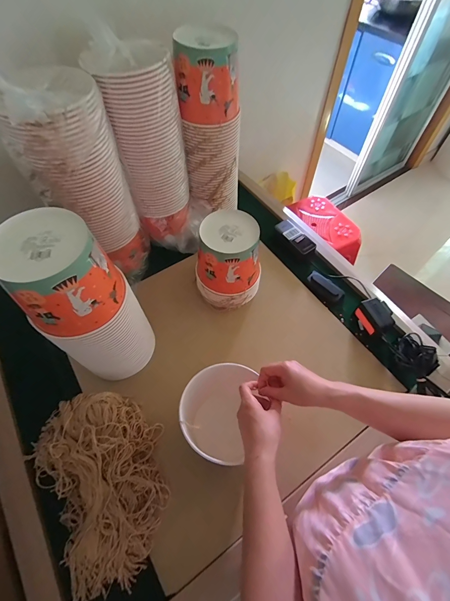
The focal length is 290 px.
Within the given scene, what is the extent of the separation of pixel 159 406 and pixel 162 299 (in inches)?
12.06

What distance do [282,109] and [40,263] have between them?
48.25 inches

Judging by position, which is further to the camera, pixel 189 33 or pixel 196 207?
pixel 196 207

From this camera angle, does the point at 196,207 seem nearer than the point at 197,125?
No

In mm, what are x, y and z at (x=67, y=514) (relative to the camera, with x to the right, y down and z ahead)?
(-278, 378, 510)

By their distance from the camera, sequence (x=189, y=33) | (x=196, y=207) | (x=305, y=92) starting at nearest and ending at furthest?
(x=189, y=33) → (x=196, y=207) → (x=305, y=92)

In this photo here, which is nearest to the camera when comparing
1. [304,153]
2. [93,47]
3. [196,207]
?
[93,47]

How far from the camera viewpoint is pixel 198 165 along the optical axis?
732 millimetres

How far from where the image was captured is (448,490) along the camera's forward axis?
0.867 feet

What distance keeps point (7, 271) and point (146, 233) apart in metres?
0.41

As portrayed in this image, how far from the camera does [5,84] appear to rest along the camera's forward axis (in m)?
0.40

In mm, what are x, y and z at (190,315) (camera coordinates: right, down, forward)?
(-106, 48, 902)

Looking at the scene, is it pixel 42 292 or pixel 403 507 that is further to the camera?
pixel 42 292

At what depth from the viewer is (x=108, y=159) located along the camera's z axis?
536 millimetres

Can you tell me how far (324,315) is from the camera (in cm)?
74.3

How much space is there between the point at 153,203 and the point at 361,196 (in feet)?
6.46

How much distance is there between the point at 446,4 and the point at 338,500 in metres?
2.14

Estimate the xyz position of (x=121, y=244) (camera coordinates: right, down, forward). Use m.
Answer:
(-0.248, -0.134, 0.694)

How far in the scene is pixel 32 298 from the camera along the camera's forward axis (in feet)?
1.23

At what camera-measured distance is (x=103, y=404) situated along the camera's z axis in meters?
0.55

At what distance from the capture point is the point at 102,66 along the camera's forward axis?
0.49 m

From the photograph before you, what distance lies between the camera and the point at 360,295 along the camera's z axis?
0.77 metres

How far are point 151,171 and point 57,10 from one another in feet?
1.34
